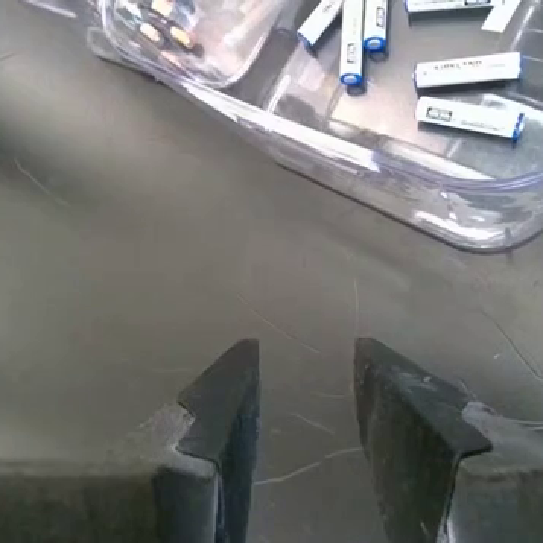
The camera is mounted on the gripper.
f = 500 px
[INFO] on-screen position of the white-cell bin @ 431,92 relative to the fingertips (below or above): above
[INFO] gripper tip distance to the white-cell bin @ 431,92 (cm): 17.0
